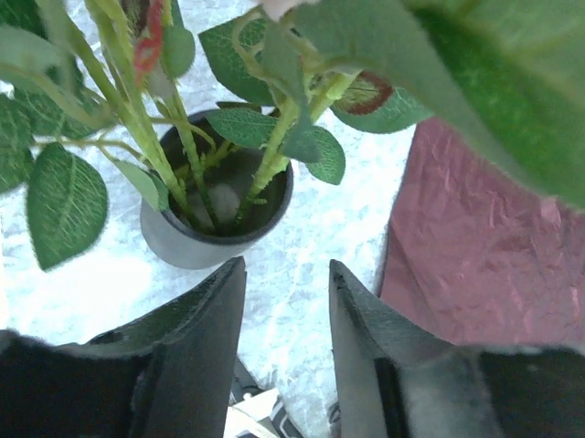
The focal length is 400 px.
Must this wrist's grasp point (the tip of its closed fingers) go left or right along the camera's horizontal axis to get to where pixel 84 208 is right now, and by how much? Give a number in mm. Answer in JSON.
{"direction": "left", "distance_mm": 67}

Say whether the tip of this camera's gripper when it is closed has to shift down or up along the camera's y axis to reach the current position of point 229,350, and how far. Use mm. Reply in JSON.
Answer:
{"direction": "down", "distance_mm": 21}

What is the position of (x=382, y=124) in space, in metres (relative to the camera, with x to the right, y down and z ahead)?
(0.033, -0.035, 0.144)

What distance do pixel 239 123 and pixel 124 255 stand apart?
0.257m

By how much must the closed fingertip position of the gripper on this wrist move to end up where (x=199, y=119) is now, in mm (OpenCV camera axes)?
(-43, -67, 44)

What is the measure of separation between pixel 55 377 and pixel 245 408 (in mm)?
384

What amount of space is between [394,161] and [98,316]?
358 mm

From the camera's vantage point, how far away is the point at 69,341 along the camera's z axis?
1.164ft

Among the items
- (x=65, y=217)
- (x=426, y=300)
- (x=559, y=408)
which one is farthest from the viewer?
(x=426, y=300)

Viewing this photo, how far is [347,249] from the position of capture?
17.55 inches

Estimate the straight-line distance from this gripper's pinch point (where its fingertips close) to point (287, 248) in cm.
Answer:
27.5

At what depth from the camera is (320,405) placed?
420 mm

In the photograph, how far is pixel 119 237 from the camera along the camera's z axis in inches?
14.76

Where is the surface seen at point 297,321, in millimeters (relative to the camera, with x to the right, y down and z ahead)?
(6, 110, 421)

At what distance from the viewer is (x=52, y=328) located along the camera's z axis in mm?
352

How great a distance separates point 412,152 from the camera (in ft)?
1.582

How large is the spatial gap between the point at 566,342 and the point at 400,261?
29.8cm

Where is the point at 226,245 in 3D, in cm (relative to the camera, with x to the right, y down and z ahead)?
(-3.2, 1.3, 19.2)

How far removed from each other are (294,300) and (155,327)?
1.134 ft

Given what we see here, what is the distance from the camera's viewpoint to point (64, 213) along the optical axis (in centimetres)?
12.7

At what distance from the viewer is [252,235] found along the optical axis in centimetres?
19.9

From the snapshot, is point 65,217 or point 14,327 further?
point 14,327

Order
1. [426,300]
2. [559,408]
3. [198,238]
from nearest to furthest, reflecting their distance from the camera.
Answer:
1. [559,408]
2. [198,238]
3. [426,300]

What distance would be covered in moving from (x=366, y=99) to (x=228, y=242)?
9.5cm

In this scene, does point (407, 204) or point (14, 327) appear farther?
point (407, 204)

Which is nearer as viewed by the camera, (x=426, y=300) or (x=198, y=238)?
(x=198, y=238)

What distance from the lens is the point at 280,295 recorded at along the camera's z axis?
417 mm
